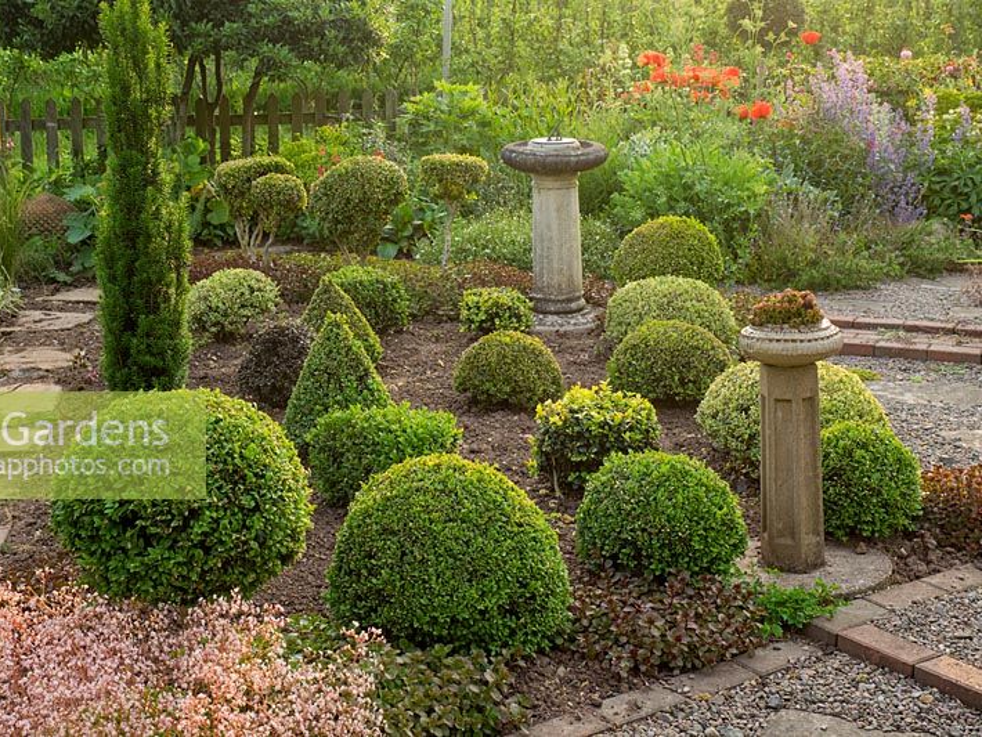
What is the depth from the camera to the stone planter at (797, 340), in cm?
473.8
